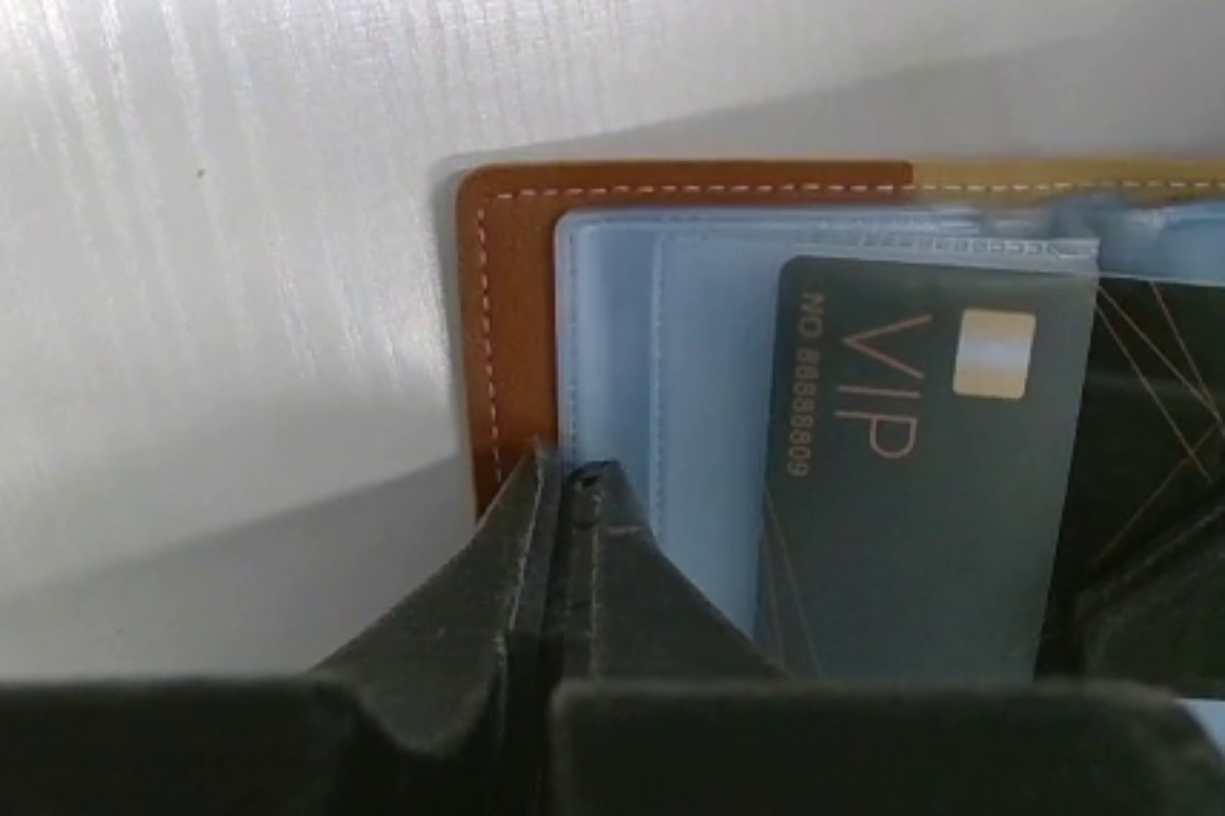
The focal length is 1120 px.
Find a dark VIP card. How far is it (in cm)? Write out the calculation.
Position in the image: (925, 387)
Edges: (769, 461), (1065, 483)
Apparent size = √((1065 − 769)² + (483 − 461)²) = 297 px
Real size ≈ 3.7 cm
Distance from the camera = focal length × real size ÷ apparent size = 1120 × 3.7 ÷ 297 = 14.0 cm
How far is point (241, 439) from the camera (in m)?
0.138
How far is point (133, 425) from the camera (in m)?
0.132
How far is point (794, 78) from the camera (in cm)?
16.2
